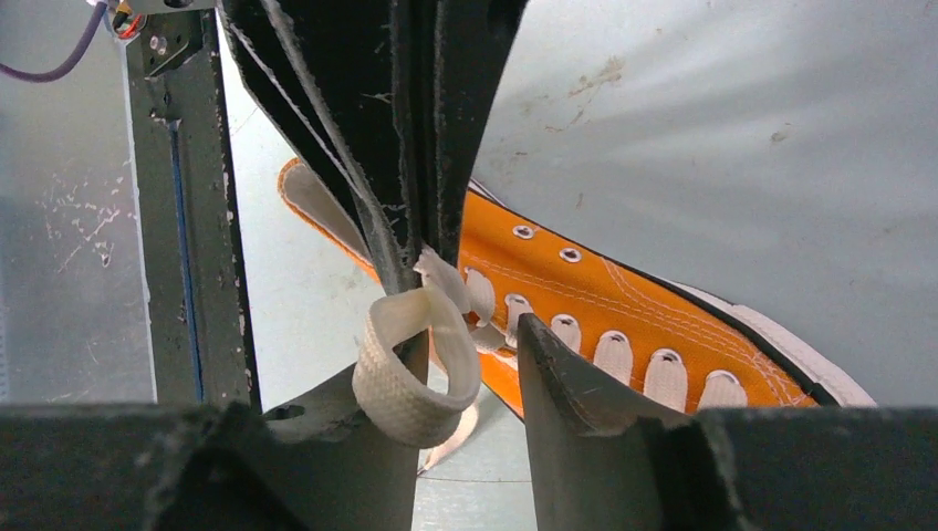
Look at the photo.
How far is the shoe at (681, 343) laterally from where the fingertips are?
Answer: right by 6.7 cm
